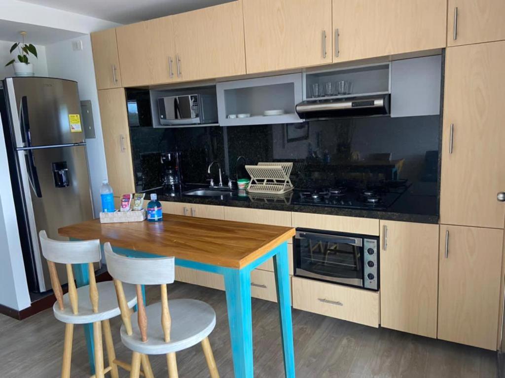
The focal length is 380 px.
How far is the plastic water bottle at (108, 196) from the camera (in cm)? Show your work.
Opposite edges: (105, 179), (108, 212)
Real size: about 20.2 cm
Size in the image = sqrt((108 - 105)^2 + (212 - 179)^2) = 33 px
Distance = focal length * real size / size in the image = 380 * 20.2 / 33 = 232.6 cm
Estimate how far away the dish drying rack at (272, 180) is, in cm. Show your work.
Opposite edges: (244, 167), (292, 167)
Real size: about 40.2 cm
Size in the image = 292 - 244 = 48 px
Distance = focal length * real size / size in the image = 380 * 40.2 / 48 = 318.3 cm
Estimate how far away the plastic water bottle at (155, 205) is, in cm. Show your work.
Opposite edges: (153, 193), (155, 221)
Real size: about 16.7 cm
Size in the image = sqrt((155 - 153)^2 + (221 - 193)^2) = 28 px
Distance = focal length * real size / size in the image = 380 * 16.7 / 28 = 226.6 cm
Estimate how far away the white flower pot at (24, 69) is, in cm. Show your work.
Opposite edges: (13, 69), (33, 69)
Real size: about 16.4 cm
Size in the image = 33 - 13 = 20 px
Distance = focal length * real size / size in the image = 380 * 16.4 / 20 = 311.6 cm
